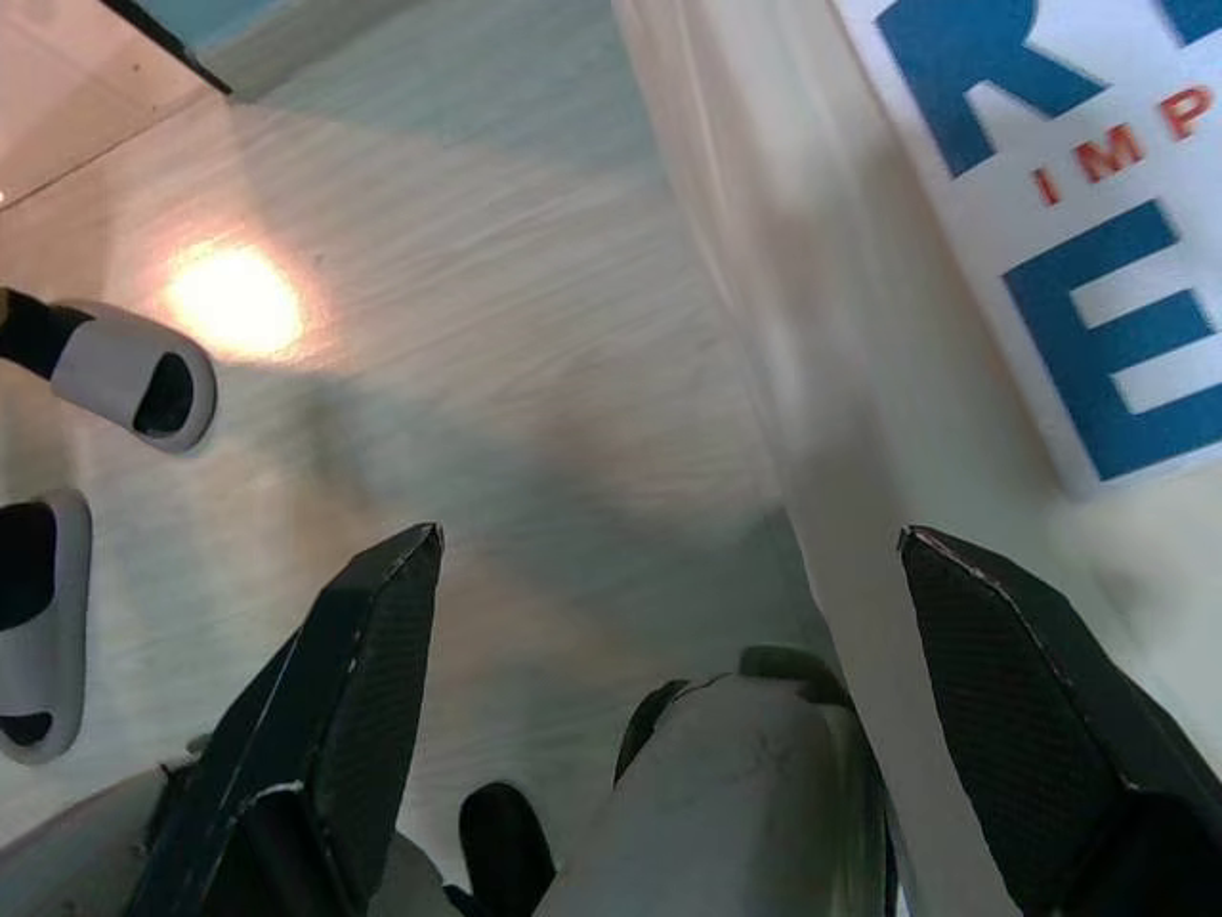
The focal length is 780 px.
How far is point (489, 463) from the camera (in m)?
0.68
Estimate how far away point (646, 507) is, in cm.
63.4
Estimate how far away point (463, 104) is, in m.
0.74
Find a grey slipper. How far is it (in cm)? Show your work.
Location: (48, 530)
Edges: (45, 495), (45, 761)
Apparent size = 761 - 495 = 266 px
Real size ≈ 27.2 cm
Depth = focal length * real size / apparent size = 780 * 27.2 / 266 = 79.8 cm
